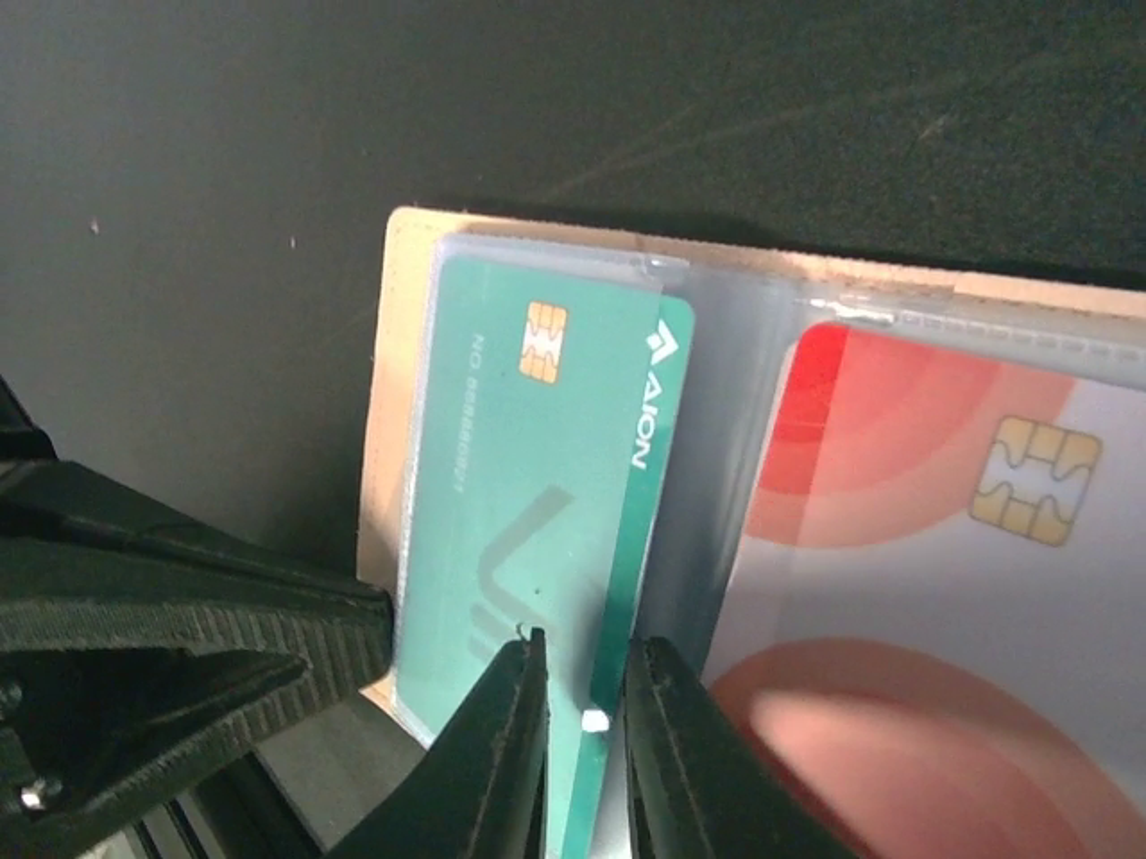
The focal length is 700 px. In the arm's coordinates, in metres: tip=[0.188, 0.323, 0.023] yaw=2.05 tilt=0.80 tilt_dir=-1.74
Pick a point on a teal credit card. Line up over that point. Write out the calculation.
Teal credit card: at (521, 503)
Where the gripper would land: (592, 672)
Error right in the image ≈ -0.013 m
Error up in the image ≈ 0.023 m
Image right, in the arm's axes = (cos(yaw), sin(yaw)) = (cos(2.05), sin(2.05)) = (-0.461, 0.887)
Image up, in the arm's axes = (-sin(yaw), cos(yaw)) = (-0.887, -0.461)
Move = error right · image right + error up · image up = -0.013 · (-0.461, 0.887) + 0.023 · (-0.887, -0.461) = (-0.014, -0.022) m
Target = tip + move = (0.188, 0.323) + (-0.014, -0.022) = (0.174, 0.301) m
Length of the move = √((-0.014)² + (-0.022)²) = 0.026 m
Already lined up (within 0.02 m)? 0.026 ≥ 0.02, so no
